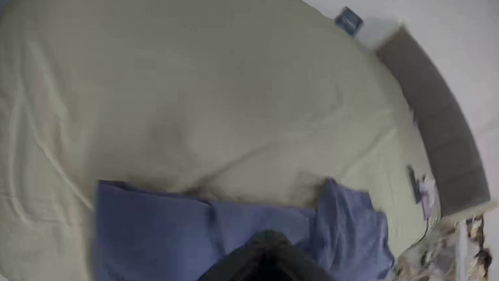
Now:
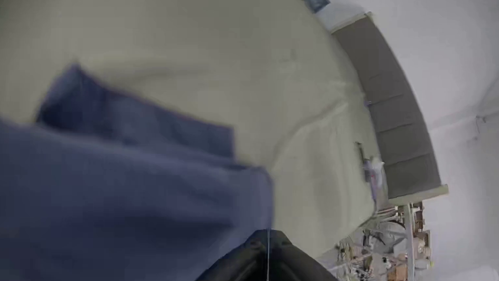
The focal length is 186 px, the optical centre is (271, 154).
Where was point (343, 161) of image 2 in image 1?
[393, 187]
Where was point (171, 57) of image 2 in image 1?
[252, 135]
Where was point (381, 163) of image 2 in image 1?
[433, 181]
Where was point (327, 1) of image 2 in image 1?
[361, 20]
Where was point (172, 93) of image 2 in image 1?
[258, 163]
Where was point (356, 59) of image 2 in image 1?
[400, 76]
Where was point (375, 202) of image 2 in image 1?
[427, 222]
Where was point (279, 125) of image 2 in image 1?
[334, 169]
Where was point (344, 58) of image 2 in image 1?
[388, 77]
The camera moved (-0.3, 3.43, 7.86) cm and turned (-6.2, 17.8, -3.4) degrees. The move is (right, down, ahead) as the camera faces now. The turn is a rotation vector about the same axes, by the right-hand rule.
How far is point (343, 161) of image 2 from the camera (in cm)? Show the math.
Same point in image 1: (393, 187)
Lens distortion: too large to triangulate
Estimated depth ≈ 44.4 cm
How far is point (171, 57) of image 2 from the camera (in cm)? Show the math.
Same point in image 1: (252, 135)
Lens distortion: too large to triangulate
Estimated depth ≈ 13.7 cm
